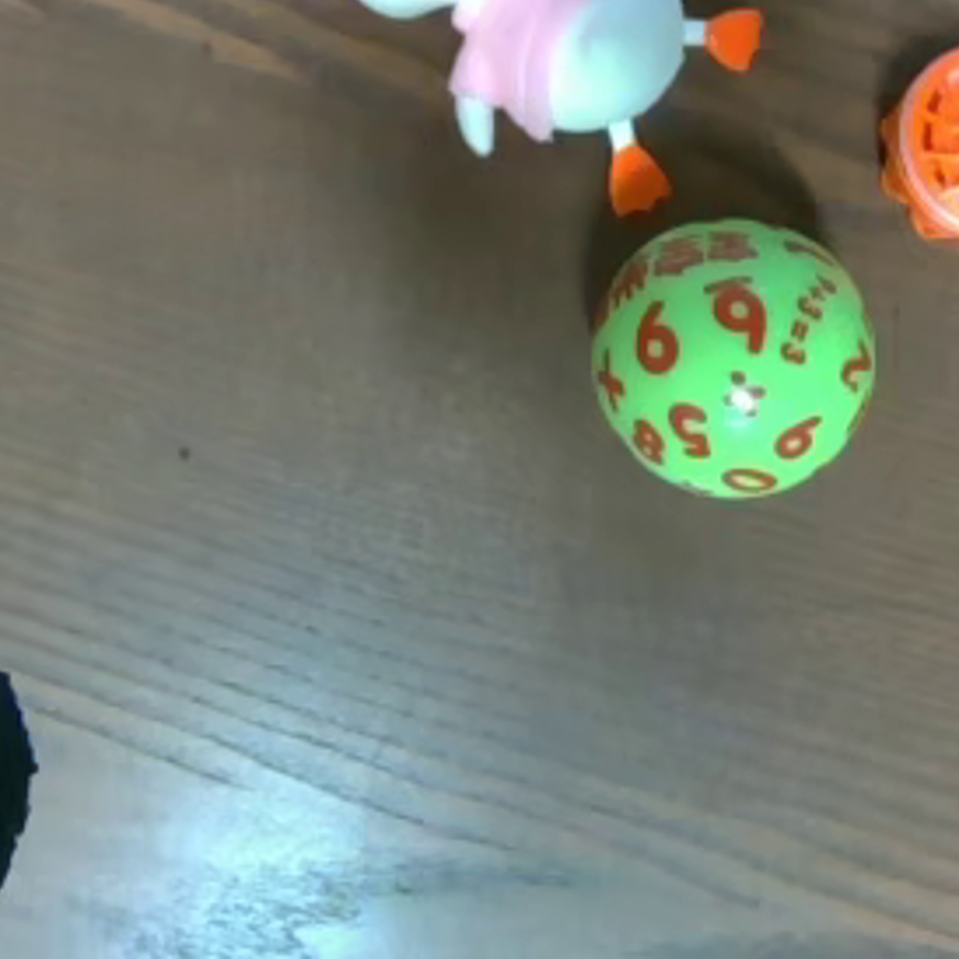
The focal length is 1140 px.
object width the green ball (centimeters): 6.3
